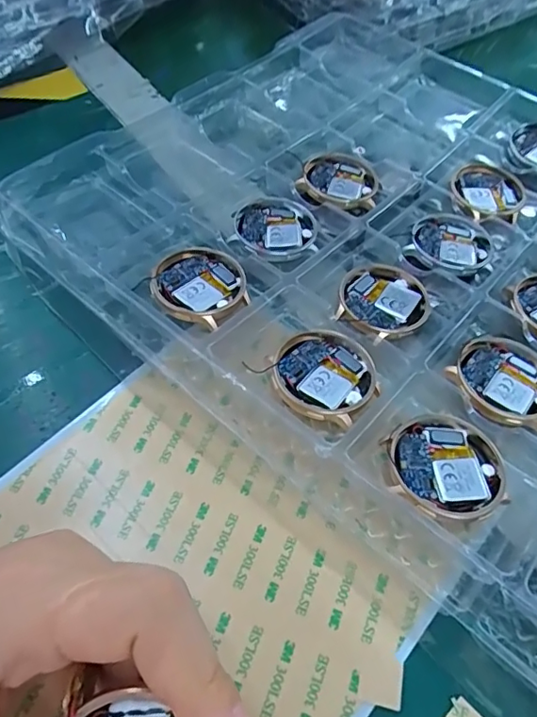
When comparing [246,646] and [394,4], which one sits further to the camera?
[394,4]

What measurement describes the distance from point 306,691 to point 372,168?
10.78 inches

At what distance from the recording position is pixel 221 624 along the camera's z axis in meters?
0.20

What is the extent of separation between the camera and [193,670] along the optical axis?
121mm

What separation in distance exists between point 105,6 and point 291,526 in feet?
1.44

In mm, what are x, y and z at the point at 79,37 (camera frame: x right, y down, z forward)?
(-157, -266, 440)

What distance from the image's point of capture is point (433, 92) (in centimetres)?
39.4

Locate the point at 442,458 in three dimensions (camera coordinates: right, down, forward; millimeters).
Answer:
(69, 40, 210)

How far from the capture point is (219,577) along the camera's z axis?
210 millimetres

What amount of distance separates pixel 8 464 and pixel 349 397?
6.00 inches

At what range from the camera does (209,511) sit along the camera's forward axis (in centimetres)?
22.5

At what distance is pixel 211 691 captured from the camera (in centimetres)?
12.2

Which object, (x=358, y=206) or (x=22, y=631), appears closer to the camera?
(x=22, y=631)

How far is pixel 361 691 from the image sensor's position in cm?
19.0

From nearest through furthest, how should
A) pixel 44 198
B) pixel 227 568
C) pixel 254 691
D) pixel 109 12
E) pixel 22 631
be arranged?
pixel 22 631 < pixel 254 691 < pixel 227 568 < pixel 44 198 < pixel 109 12

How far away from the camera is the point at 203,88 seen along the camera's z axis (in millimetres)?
344

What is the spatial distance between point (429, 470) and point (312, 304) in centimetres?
10.0

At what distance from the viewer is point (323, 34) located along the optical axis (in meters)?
0.40

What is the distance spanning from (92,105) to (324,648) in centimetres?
38.9

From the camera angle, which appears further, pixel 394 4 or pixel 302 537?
pixel 394 4

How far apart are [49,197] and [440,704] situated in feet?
0.99

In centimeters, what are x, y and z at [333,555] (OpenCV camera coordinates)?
(2.7, 8.0, 21.6)

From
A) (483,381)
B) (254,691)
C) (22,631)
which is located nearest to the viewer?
(22,631)
